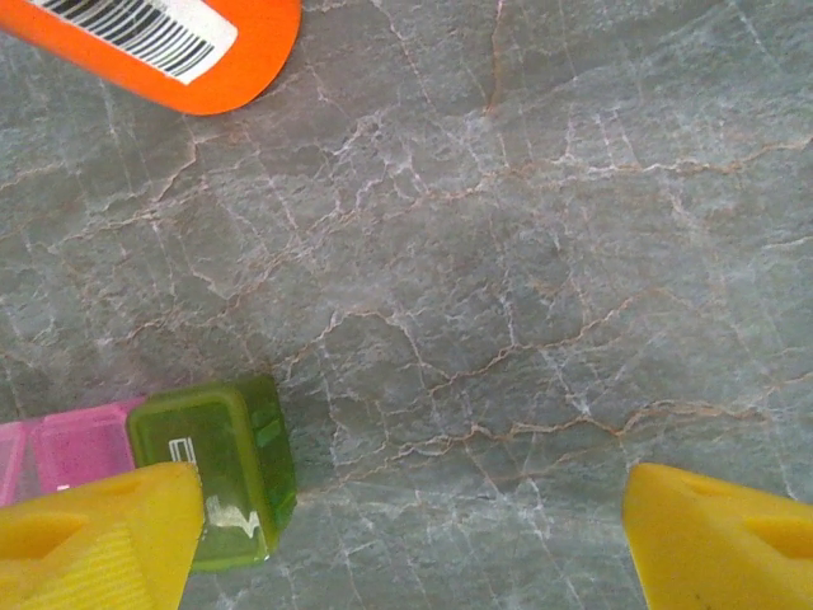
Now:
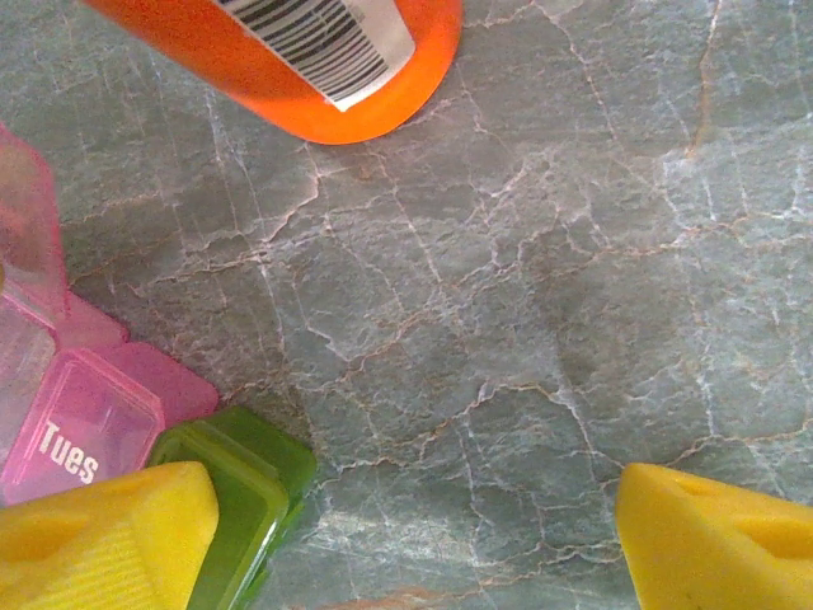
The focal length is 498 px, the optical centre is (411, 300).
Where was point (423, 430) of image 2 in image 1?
[289, 353]
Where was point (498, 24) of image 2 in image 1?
[333, 8]
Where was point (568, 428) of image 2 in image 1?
[402, 346]
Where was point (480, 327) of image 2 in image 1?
[329, 264]
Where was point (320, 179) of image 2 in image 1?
[197, 146]
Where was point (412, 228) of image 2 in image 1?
[272, 184]
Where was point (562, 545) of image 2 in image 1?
[402, 443]
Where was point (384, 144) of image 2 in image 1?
[246, 113]
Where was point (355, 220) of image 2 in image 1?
[226, 179]
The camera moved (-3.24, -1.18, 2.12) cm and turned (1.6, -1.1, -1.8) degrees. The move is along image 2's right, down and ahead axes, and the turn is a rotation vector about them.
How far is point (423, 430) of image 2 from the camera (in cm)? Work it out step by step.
In image 1: (289, 353)
Lens distortion: small
With the camera's turn undone = (289, 353) rotated by (-1.6, 1.1, 1.8) degrees = (297, 363)
Disparity in x = 297 − 423 = -126 px
Pixels from centre = 297 − 411 = -114 px
Depth = (focal length × move right − pixels from centre × move ahead) / disparity = (498 × (-3.24) − (-114) × 2.12) / (-126) = (-1613.52 − (-241.68)) / (-126) = -1371.84 / (-126) = 10.9 cm
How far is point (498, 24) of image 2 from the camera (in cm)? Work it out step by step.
In image 1: (333, 8)
Lens distortion: small
With the camera's turn undone = (333, 8) rotated by (-1.6, 1.1, 1.8) degrees = (353, 25)
Disparity in x = 353 − 498 = -145 px
Pixels from centre = 353 − 411 = -58 px
Depth = (focal length × move right − pixels from centre × move ahead) / disparity = (498 × (-3.24) − (-58) × 2.12) / (-145) = (-1613.52 − (-122.96)) / (-145) = -1490.56 / (-145) = 10.3 cm
